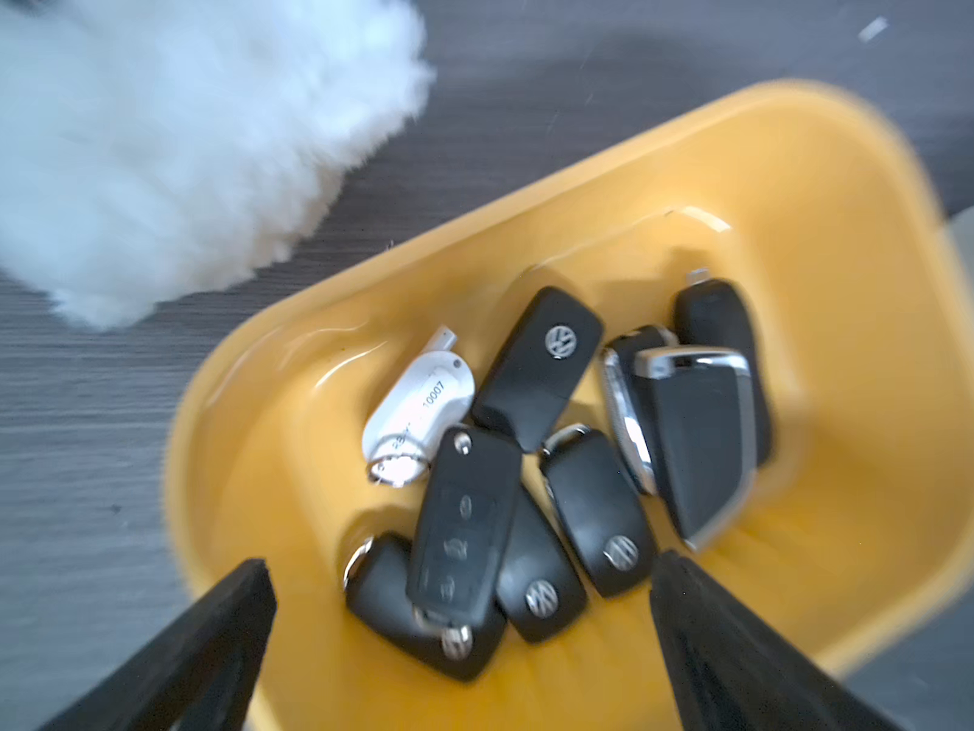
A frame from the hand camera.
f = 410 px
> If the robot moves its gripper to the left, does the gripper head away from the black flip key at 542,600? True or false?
true
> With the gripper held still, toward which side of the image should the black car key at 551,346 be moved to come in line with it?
left
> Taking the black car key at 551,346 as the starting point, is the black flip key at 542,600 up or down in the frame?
down
